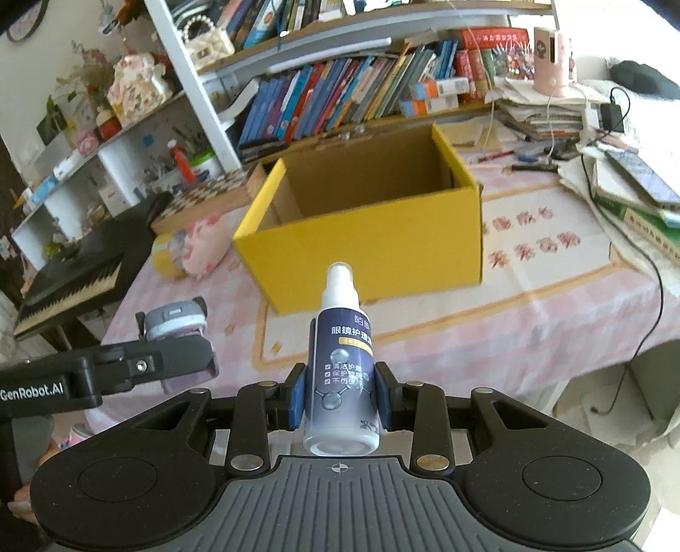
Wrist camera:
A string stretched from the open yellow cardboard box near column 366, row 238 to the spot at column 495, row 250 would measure 0.173 metres.
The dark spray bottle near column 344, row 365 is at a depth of 0.123 metres.
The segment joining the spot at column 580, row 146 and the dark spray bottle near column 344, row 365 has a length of 0.658 metres.
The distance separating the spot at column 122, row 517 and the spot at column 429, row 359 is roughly 0.284 metres.
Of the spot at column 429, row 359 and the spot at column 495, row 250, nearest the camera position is the spot at column 429, row 359.
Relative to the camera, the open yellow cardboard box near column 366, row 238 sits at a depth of 0.288 metres.
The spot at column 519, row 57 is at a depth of 0.554 metres.
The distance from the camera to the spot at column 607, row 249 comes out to 0.291 metres.
